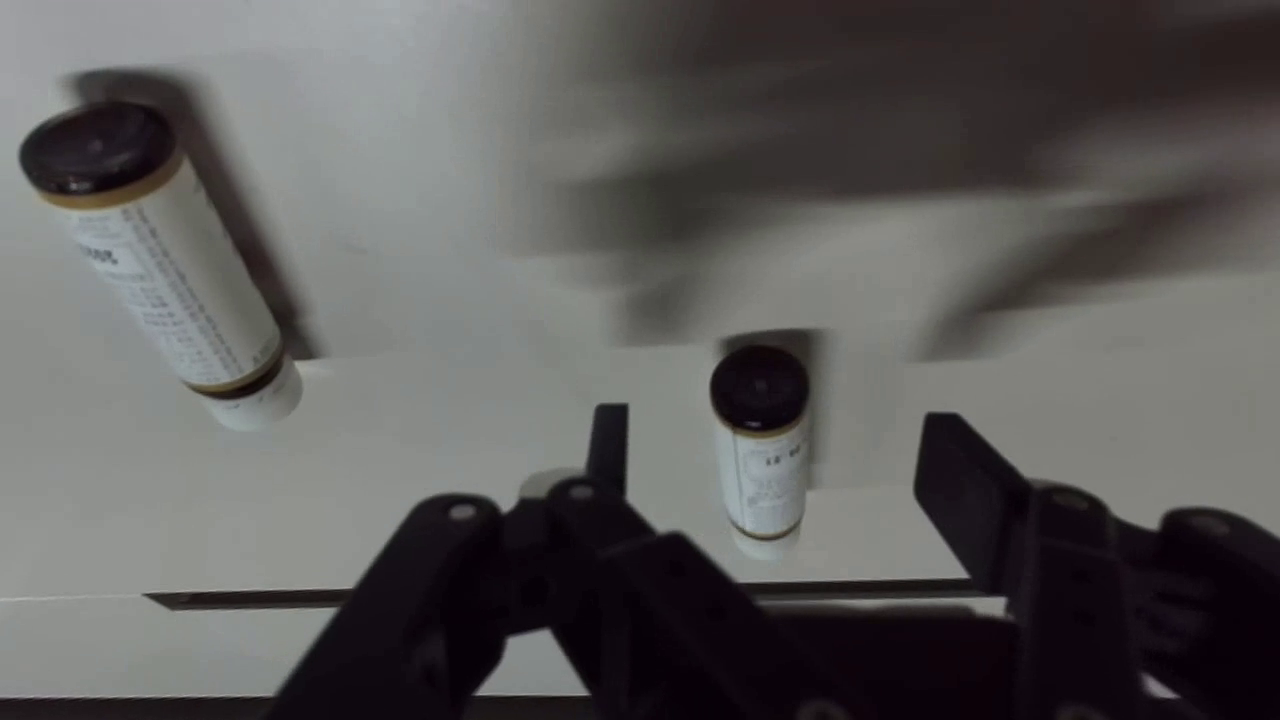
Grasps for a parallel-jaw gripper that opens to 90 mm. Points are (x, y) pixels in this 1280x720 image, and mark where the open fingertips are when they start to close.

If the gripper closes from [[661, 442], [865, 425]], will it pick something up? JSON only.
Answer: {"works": true}

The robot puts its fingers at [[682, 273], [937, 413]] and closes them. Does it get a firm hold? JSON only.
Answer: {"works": false, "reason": "slips"}

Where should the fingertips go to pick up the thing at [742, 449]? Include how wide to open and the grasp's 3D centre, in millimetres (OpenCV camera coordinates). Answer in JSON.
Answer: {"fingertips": [[682, 446], [841, 441]], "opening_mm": 44, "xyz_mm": [33, 23, 208]}

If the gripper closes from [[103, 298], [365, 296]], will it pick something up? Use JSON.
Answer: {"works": true}

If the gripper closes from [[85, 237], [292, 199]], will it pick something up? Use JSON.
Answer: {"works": true}

